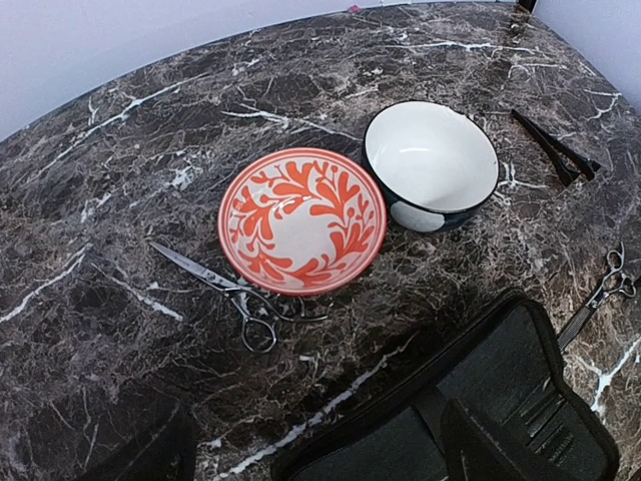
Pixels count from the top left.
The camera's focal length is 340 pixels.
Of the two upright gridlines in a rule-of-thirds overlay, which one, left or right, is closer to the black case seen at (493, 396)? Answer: Right.
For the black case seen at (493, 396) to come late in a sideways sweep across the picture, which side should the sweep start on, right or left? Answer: Left.
